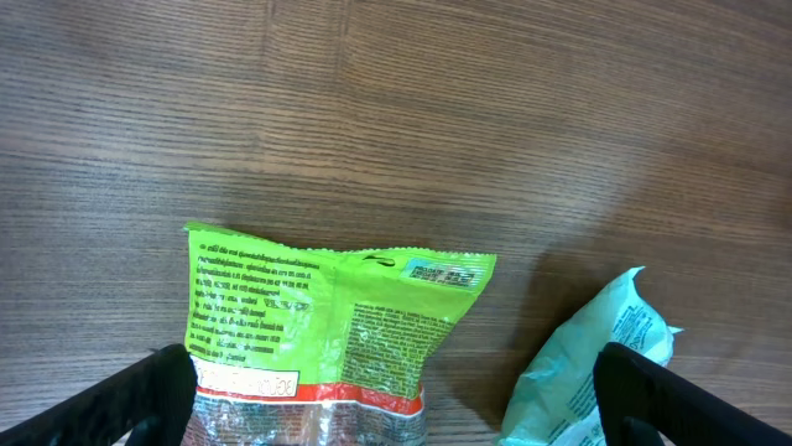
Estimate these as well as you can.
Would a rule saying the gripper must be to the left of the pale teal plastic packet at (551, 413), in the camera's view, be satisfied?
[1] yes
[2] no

[1] yes

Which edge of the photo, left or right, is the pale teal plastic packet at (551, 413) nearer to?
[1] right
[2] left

[1] right

